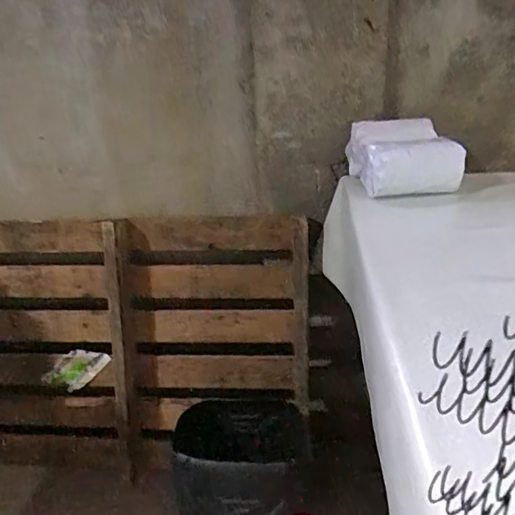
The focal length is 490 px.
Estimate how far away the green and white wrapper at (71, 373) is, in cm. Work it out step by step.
Opposite edges: (41, 380), (111, 358)
Real size ≈ 20.0 cm
Size in the image = sqrt((111 - 41)^2 + (380 - 358)^2) = 73 px
Distance = focal length * real size / size in the image = 490 * 20.0 / 73 = 134.2 cm
